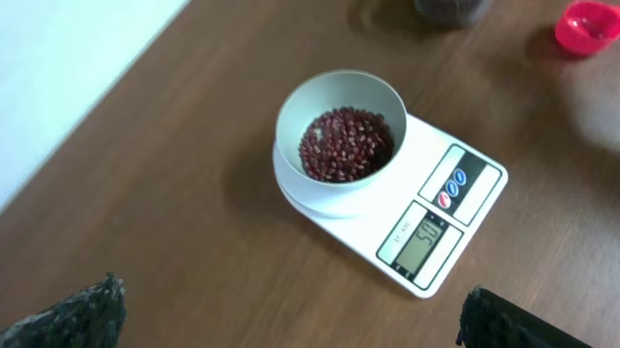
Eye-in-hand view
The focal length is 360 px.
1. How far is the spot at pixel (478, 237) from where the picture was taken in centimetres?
35.4 cm
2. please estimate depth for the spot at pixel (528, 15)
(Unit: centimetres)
44.4 cm
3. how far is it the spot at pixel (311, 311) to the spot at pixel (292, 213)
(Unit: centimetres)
10.5 cm
